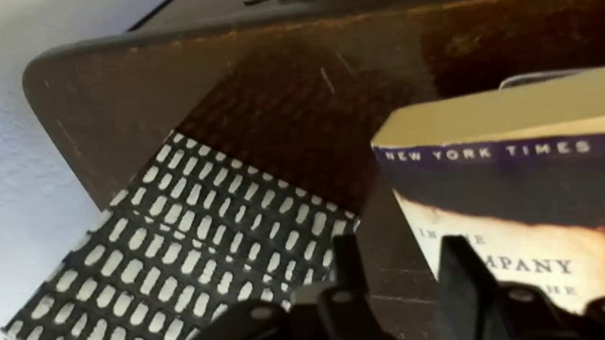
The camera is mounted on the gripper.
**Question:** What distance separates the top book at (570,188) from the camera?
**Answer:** Approximately 16.3 cm.

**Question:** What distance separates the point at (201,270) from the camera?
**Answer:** Approximately 24.9 cm.

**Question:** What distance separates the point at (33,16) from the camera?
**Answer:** Approximately 60.8 cm.

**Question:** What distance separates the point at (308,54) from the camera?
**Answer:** Approximately 23.9 cm.

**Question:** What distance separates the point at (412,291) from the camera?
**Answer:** Approximately 31.7 cm.

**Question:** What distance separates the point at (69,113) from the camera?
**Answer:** Approximately 32.3 cm.

